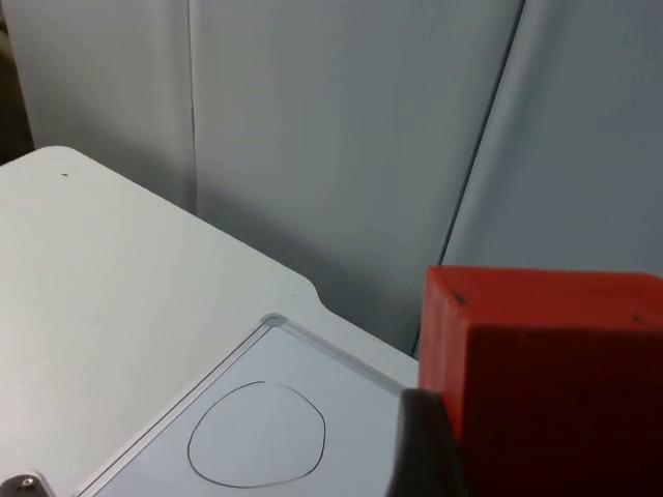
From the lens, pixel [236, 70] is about 77 cm away.
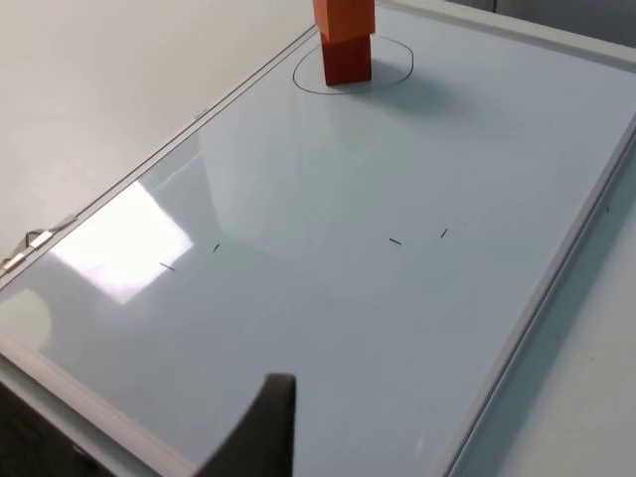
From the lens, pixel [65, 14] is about 82 cm away.
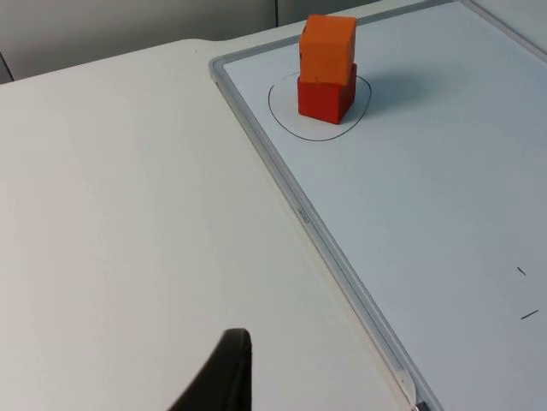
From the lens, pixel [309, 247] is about 49 cm away.
